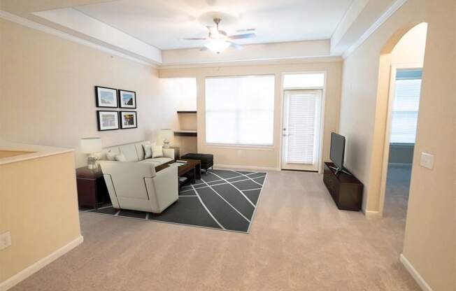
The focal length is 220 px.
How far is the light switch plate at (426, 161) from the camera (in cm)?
190.4
